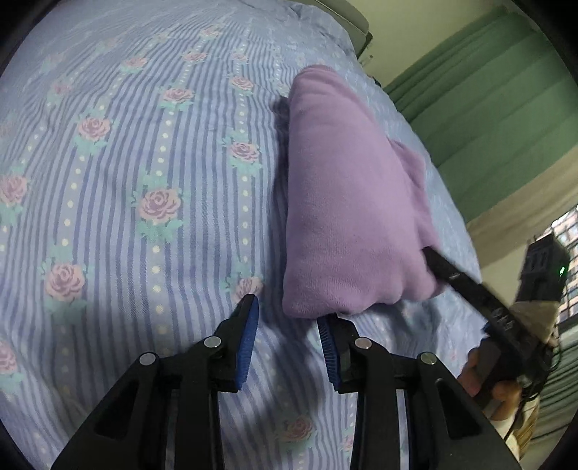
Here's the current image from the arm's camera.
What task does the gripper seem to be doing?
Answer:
It seems to be picking up or moving a piece of cloth on a bed.
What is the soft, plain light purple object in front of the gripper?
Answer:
It is a piece of light purple cloth, bunched or folded up.
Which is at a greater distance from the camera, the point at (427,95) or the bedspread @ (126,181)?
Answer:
the point at (427,95)
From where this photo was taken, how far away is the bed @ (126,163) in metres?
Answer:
0.081 meters
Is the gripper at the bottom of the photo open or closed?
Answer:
Partly open
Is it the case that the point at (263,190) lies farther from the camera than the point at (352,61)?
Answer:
no
